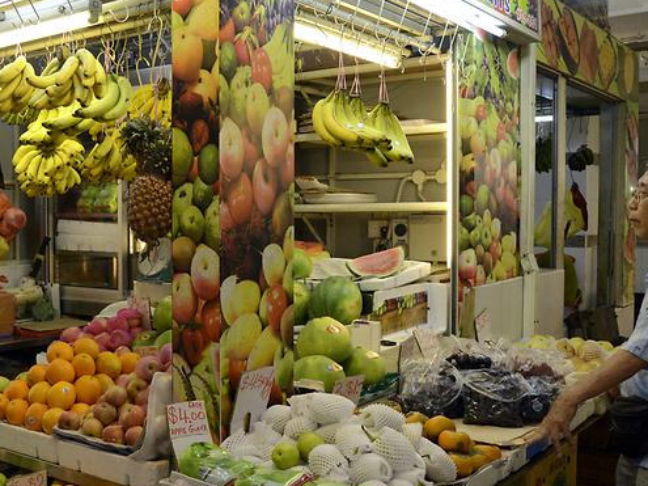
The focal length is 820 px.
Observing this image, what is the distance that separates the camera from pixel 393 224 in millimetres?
5240

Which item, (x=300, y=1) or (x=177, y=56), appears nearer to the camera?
(x=177, y=56)

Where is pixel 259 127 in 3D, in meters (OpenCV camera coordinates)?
(-0.21, -0.38, 2.72)

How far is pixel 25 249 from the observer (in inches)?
251

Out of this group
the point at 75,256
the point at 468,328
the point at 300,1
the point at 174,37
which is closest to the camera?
the point at 174,37

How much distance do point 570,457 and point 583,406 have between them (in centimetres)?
25

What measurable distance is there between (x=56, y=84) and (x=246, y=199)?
1.28m

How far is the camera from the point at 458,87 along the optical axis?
4463mm

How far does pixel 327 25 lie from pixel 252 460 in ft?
7.81

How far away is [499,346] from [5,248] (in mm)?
3869

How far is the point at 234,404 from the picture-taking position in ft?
8.62

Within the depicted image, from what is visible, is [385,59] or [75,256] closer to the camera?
[385,59]

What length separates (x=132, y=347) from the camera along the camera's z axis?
148 inches

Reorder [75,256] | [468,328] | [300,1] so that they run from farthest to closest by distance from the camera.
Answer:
1. [75,256]
2. [468,328]
3. [300,1]

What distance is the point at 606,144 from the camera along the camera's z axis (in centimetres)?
758

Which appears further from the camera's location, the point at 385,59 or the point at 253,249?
the point at 385,59

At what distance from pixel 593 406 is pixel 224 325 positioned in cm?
173

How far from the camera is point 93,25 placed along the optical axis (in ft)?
13.7

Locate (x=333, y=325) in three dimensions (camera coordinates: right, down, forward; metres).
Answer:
(0.03, 0.34, 3.39)

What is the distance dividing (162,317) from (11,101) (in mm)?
1202

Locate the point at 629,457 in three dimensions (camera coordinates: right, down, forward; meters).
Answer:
(1.12, 0.80, 3.15)

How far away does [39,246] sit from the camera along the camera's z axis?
6.39m

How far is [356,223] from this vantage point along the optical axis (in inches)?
220
